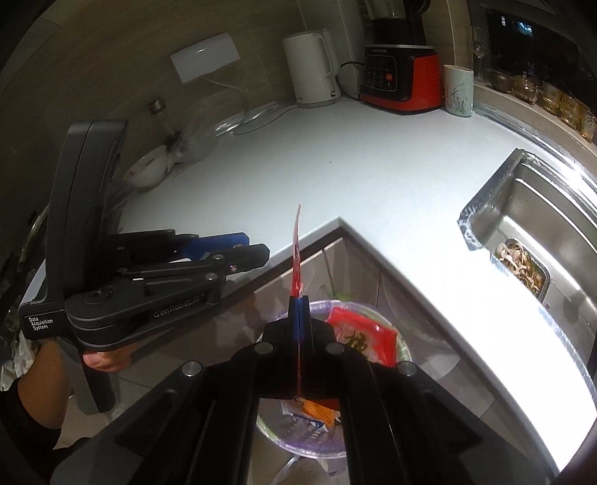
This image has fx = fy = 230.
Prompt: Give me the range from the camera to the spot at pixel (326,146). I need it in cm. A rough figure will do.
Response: Depth: 43 centimetres.

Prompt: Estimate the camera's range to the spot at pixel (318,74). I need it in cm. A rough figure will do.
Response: 54 centimetres, roughly.

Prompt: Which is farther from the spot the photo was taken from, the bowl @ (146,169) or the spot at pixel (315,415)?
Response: Probably the bowl @ (146,169).

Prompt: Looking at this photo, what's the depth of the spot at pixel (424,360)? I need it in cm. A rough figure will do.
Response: Depth: 29 centimetres.

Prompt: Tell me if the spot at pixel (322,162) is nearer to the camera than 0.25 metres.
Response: No.

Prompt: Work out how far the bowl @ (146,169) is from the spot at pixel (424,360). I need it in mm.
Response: Close to 726 millimetres.

